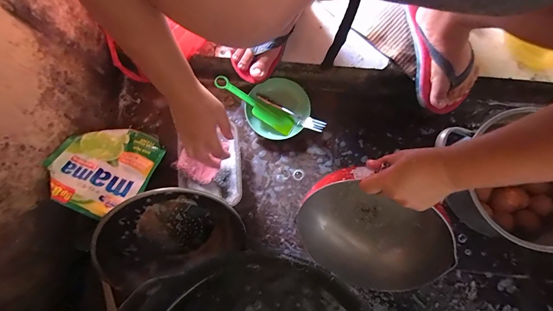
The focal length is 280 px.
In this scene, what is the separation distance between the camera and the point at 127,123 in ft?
2.045

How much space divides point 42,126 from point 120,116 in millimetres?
191

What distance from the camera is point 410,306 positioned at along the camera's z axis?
1.770ft

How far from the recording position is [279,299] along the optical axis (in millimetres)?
435

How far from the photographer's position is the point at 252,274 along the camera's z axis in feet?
1.451

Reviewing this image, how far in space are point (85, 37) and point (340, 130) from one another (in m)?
0.532

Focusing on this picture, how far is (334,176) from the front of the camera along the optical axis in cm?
43.3

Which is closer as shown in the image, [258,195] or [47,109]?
[47,109]

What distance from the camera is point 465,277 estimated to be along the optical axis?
1.812 feet

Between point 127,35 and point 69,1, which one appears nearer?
point 127,35

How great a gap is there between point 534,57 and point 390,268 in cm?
49.7

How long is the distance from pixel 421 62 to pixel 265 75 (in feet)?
1.022

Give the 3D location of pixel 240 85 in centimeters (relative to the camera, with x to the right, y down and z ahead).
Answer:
(-8.4, -16.2, 63.7)

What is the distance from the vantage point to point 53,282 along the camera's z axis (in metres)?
0.485

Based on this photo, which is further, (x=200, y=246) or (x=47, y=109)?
(x=200, y=246)

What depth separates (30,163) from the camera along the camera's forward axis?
0.426 m

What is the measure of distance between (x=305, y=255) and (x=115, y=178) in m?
0.392

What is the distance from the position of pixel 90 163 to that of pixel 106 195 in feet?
0.216

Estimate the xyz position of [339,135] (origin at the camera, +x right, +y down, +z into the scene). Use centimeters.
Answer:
(13.9, -4.5, 61.0)

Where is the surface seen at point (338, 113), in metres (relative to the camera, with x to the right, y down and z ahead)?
(0.138, -0.094, 0.618)

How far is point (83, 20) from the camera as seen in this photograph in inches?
19.68

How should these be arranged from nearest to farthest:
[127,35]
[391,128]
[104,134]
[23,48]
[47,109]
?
1. [127,35]
2. [23,48]
3. [47,109]
4. [104,134]
5. [391,128]

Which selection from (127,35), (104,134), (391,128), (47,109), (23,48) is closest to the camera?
(127,35)
